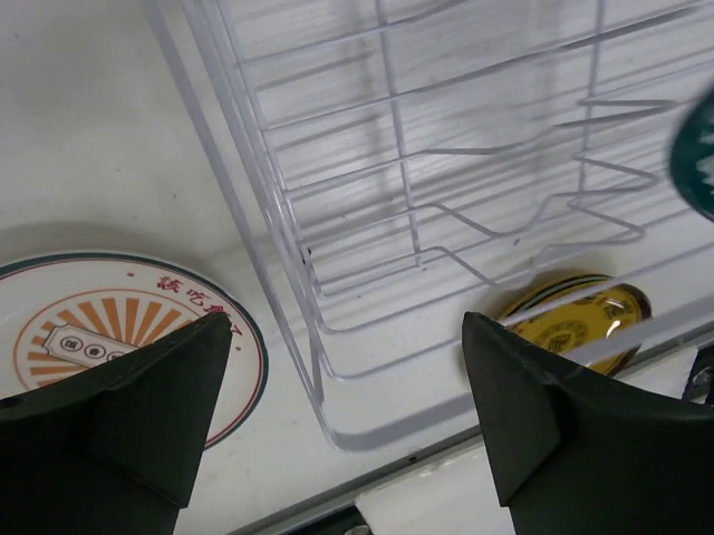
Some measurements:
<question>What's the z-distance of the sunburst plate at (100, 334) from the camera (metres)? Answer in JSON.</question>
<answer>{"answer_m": 0.245}</answer>
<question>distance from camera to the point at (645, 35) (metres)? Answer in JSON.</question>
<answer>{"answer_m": 0.248}</answer>
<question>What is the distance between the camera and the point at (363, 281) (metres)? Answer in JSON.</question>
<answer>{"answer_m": 0.289}</answer>
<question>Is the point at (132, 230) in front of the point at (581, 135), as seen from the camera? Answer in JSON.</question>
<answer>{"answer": true}</answer>
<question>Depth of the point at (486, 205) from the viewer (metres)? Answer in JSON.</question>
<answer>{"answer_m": 0.283}</answer>
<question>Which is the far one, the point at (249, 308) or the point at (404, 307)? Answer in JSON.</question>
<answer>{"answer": "point at (404, 307)"}</answer>
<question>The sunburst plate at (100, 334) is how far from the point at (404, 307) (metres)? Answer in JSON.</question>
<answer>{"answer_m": 0.191}</answer>
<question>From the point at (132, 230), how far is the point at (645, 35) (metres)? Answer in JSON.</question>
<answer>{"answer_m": 0.305}</answer>
